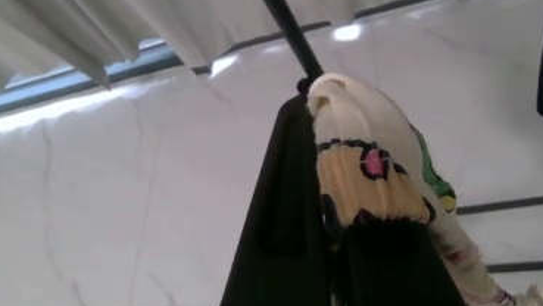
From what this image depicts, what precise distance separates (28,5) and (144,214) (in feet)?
2.604

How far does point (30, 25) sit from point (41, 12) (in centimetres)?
6.1

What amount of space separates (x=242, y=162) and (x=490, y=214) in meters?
0.732

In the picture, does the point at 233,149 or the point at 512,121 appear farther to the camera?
the point at 233,149

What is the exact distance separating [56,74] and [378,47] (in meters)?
1.333

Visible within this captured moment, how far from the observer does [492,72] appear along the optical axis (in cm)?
131.5

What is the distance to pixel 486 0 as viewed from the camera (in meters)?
1.421

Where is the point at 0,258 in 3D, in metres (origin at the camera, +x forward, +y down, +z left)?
(1.760, 0.381, 0.984)

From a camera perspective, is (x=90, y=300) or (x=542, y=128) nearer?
(x=542, y=128)

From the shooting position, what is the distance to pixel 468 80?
1335mm

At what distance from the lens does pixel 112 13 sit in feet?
5.306

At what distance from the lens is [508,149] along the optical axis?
1210 millimetres

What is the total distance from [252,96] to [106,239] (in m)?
0.679

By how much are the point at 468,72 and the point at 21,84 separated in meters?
1.787

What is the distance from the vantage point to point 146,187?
1634 millimetres

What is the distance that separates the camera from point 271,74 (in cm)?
163.6

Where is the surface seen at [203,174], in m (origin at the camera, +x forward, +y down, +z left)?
(1.562, 0.068, 0.219)

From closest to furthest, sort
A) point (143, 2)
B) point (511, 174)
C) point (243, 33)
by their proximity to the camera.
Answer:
point (511, 174) → point (143, 2) → point (243, 33)

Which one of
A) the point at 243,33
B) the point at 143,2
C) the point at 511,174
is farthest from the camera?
the point at 243,33

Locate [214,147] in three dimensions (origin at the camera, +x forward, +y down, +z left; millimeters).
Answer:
(1594, -18, 190)

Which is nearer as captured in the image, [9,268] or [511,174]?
[511,174]

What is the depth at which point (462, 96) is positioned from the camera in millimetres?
1321

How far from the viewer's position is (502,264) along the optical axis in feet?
3.618
